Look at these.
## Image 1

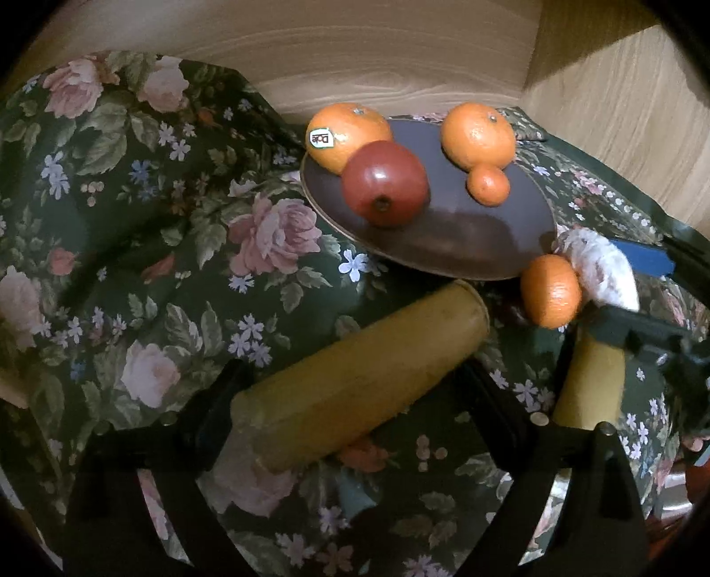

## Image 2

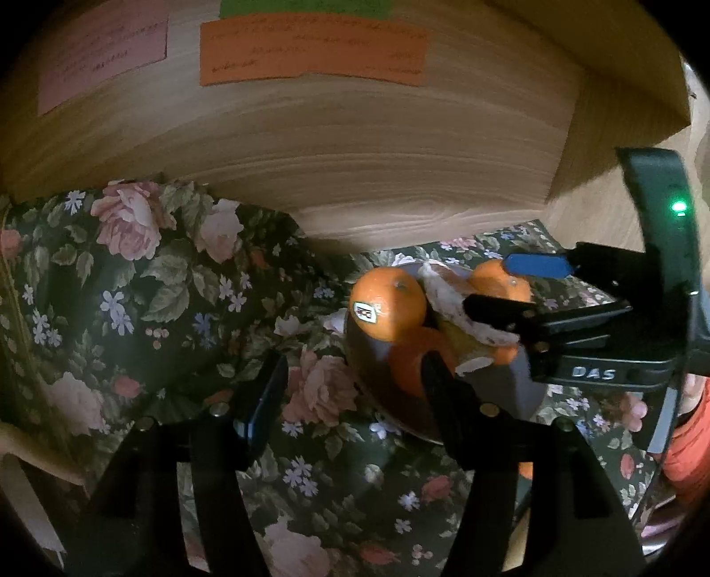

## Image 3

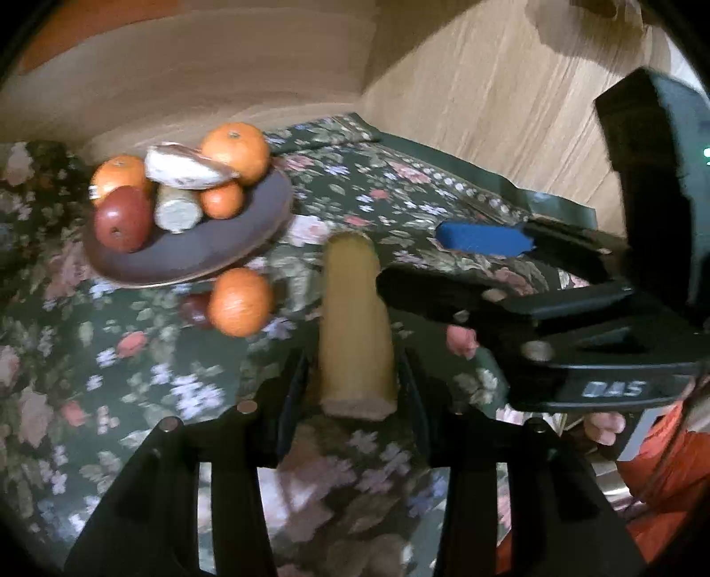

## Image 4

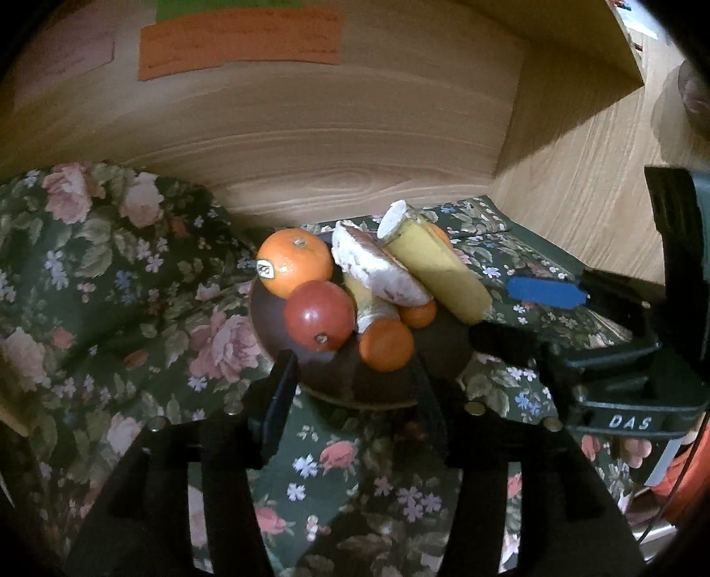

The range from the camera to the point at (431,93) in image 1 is 11.3 inches.
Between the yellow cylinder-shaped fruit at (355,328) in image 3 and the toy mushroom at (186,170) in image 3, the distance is 6.2 inches.
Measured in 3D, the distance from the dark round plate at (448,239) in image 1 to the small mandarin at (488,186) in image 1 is 2.1 inches.
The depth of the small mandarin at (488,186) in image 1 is 6.5 inches.
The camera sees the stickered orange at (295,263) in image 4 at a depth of 7.8 inches.
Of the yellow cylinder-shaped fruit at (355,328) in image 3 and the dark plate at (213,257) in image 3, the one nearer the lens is the yellow cylinder-shaped fruit.
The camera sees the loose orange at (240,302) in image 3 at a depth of 4.9 inches.
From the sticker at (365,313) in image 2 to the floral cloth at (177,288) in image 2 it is 5.1 inches.
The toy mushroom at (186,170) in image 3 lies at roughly 6.0 inches from the camera.
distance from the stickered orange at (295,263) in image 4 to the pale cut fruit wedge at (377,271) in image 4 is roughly 2.4 inches
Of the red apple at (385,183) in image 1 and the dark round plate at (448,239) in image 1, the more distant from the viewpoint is the dark round plate.
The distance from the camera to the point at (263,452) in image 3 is 2.4 inches.
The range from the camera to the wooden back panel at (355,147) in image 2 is 9.6 inches.
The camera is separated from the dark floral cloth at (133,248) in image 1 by 5.2 inches.
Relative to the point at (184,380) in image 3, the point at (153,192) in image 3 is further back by 1.9 inches.
